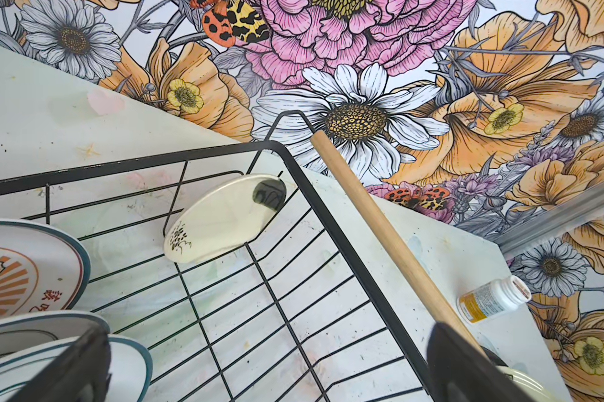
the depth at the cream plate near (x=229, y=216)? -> 0.37 metres.
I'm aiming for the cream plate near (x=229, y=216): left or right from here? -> Left.
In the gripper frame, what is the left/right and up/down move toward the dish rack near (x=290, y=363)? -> 0.03 metres to the right, 0.29 metres down.
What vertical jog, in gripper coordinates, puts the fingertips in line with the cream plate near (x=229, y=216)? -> 0.13 metres down.
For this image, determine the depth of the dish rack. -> 0.39 metres.
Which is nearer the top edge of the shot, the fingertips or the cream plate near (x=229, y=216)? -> The cream plate near (x=229, y=216).
